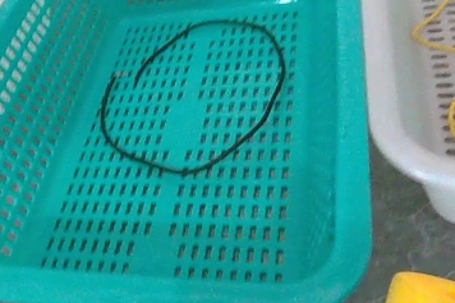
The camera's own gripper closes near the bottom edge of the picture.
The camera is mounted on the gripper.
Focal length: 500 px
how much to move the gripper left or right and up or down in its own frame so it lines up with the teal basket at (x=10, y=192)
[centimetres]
The gripper should go 12.0 centimetres to the left and 13.6 centimetres down.
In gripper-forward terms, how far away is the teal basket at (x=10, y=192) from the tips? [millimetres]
224 millimetres forward.
